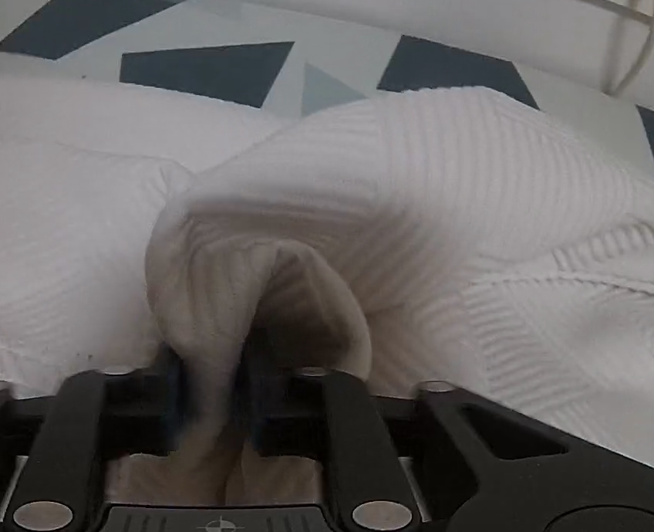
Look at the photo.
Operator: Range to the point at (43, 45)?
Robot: 0.362 metres
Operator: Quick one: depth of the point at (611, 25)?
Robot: 0.355 metres
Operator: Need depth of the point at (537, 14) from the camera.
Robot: 0.369 metres
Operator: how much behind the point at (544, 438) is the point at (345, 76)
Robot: 0.283 metres
